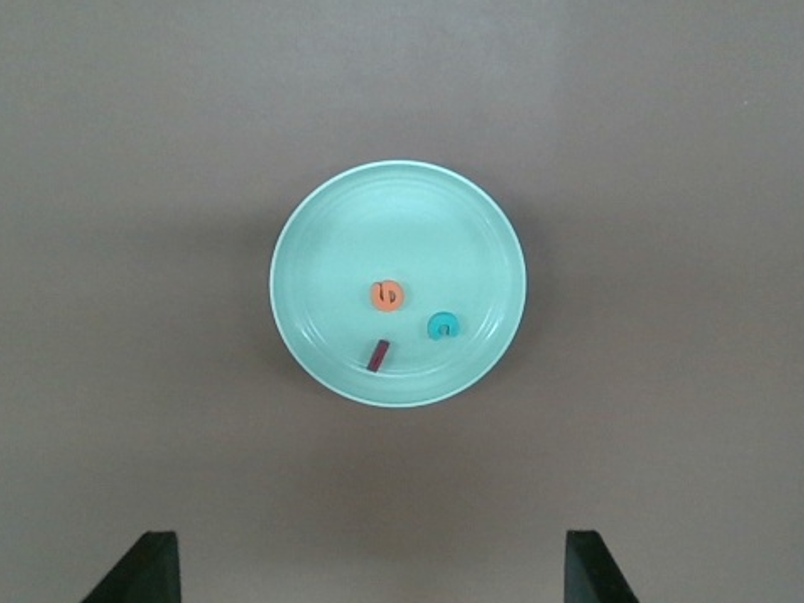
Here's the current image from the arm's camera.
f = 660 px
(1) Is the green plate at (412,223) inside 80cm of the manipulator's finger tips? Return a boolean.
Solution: True
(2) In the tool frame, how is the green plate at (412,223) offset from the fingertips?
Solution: 0.8cm right, 8.9cm up, 35.7cm forward
